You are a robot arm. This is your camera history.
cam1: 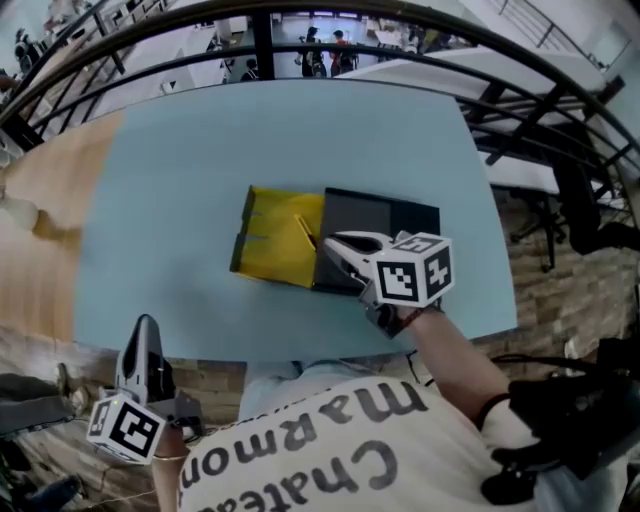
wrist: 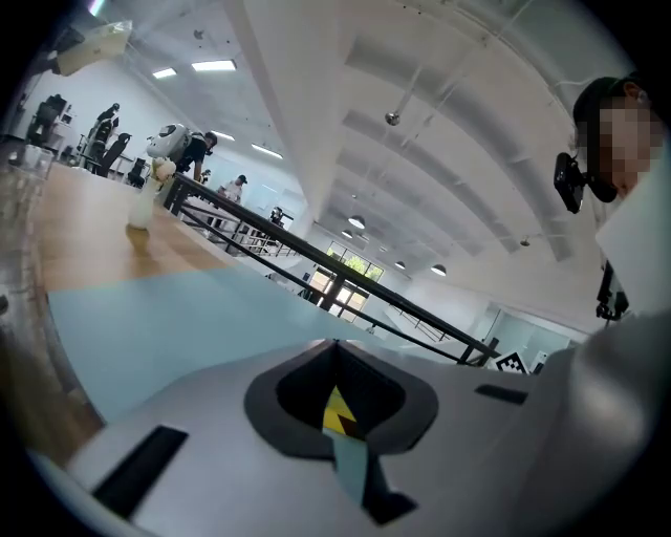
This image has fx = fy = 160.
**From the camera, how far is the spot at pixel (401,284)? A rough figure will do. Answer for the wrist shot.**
About 702 centimetres.

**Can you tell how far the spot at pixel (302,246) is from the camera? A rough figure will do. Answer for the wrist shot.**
About 93 centimetres.

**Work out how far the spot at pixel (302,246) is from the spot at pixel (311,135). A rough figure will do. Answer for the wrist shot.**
About 250 centimetres.

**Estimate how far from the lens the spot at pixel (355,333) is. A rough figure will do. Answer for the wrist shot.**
About 76 centimetres.

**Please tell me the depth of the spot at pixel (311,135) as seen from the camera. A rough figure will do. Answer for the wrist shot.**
About 226 centimetres.

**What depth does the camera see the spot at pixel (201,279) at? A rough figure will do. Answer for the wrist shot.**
About 44 centimetres.

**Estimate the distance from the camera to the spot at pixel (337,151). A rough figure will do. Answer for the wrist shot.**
About 366 centimetres.

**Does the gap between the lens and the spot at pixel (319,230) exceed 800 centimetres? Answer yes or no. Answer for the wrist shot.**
No.

